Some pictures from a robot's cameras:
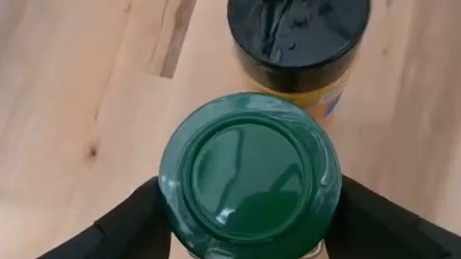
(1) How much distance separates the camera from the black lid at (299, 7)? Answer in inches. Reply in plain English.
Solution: The range from the camera to the black lid at (299, 7) is 5in.
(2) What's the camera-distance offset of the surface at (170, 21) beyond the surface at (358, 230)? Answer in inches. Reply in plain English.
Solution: From the viewpoint, the surface at (170, 21) is farther than the surface at (358, 230) by approximately 7in.
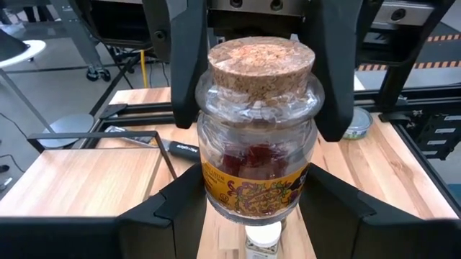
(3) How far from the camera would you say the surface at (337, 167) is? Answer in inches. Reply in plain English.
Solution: The surface at (337, 167) appears at a camera distance of 19in.
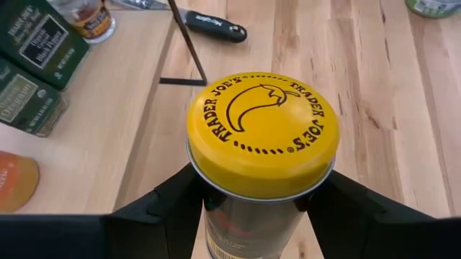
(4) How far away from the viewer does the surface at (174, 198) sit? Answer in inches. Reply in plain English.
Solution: In this image, the depth of the surface at (174, 198) is roughly 3in.
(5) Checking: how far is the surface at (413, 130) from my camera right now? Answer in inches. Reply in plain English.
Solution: From the lens, the surface at (413, 130) is about 13in away.
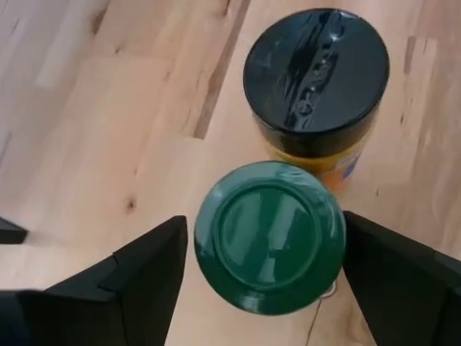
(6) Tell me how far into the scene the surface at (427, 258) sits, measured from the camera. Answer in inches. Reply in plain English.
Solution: The estimated depth of the surface at (427, 258) from the camera is 3in.
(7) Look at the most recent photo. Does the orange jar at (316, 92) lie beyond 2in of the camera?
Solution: Yes.
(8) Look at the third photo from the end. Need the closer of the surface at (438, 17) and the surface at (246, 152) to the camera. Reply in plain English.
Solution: In the comparison between the surface at (438, 17) and the surface at (246, 152), the closer to the camera is the surface at (246, 152).
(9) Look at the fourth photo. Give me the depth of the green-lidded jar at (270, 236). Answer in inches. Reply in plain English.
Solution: Relative to the camera, the green-lidded jar at (270, 236) sits at a depth of 4in.
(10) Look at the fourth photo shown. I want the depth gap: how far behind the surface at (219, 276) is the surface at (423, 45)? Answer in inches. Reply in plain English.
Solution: The surface at (423, 45) sits deeper in the scene than the surface at (219, 276), by 4in.
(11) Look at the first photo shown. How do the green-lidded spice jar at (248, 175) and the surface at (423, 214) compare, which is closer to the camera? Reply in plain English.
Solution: Between the green-lidded spice jar at (248, 175) and the surface at (423, 214), the one that comes first in depth is the green-lidded spice jar at (248, 175).
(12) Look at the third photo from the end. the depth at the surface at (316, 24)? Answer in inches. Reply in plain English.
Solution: The depth of the surface at (316, 24) is 3in.
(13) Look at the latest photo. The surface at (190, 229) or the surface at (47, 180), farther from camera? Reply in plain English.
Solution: Between the surface at (190, 229) and the surface at (47, 180), the one lying at greater depth is the surface at (47, 180).
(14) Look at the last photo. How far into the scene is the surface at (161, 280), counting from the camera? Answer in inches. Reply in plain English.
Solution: The camera sees the surface at (161, 280) at a depth of 3in.
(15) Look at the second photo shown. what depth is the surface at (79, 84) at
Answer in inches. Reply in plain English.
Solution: The surface at (79, 84) lies at roughly 95in from the camera.
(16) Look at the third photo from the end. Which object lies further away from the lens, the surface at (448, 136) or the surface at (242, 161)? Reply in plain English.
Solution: Comparing the surface at (448, 136) with the surface at (242, 161), the object at greater depth is the surface at (448, 136).
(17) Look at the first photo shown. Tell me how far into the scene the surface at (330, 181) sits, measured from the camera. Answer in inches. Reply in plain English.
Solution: From the look of it, the surface at (330, 181) is 3in from the camera.
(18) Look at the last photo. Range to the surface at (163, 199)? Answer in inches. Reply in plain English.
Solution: The camera is separated from the surface at (163, 199) by 9in.
